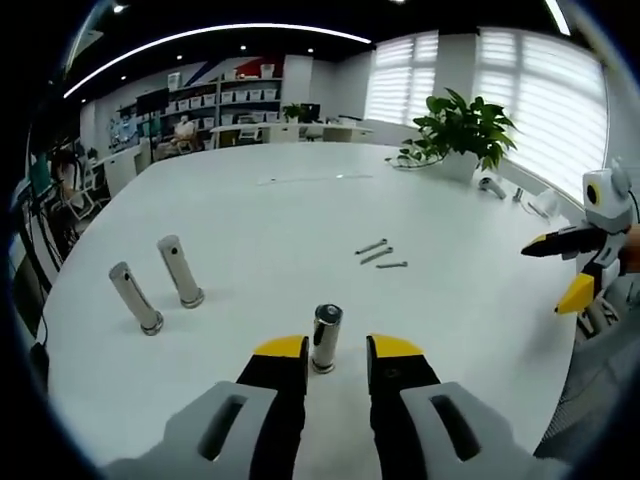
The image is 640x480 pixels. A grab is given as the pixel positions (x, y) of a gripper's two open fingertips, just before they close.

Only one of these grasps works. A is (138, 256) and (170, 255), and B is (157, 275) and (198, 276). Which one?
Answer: B

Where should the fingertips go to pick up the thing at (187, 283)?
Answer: [[159, 282], [200, 261]]

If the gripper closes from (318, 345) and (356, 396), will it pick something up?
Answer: No

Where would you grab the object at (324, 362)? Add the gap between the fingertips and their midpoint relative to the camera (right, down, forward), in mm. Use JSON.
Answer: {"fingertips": [[307, 320], [341, 367]], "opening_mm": 38, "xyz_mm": [-6, 58, 114]}

